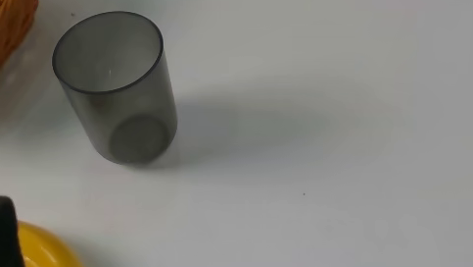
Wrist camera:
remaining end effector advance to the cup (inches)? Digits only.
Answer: 10.7
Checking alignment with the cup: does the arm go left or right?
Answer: left
